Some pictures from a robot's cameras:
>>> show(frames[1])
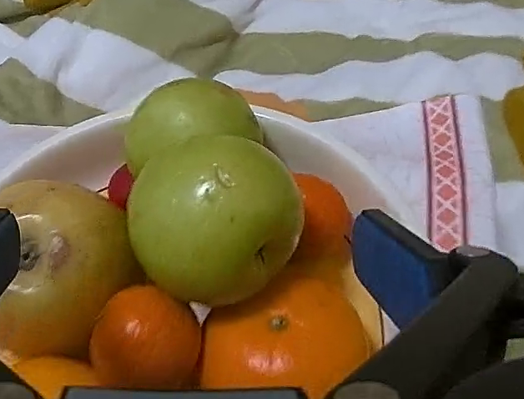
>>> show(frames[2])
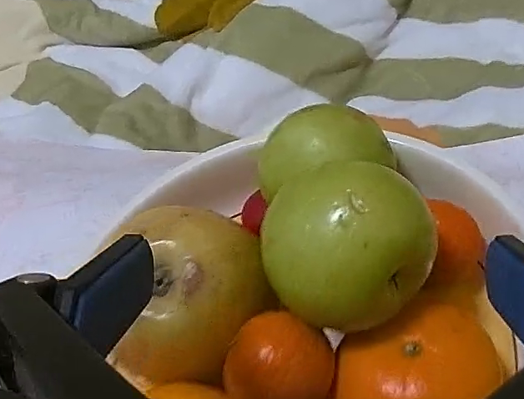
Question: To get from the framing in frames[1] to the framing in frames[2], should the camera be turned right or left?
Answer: Left.

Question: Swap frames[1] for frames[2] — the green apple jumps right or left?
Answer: Right.

